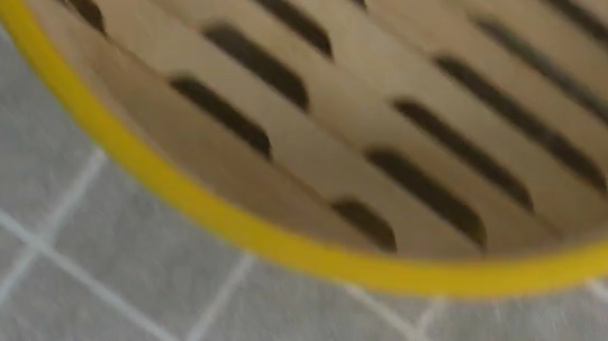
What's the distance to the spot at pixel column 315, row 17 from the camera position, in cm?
It's roughly 24.6 cm from the lens.
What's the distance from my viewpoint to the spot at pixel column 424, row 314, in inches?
Approximately 10.8 in.
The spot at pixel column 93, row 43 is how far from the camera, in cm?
The camera is 24.8 cm from the spot at pixel column 93, row 43.
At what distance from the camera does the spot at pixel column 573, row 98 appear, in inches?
Depth: 9.6 in.
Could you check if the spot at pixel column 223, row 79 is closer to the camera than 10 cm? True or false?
False
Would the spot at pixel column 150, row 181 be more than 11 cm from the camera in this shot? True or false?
True
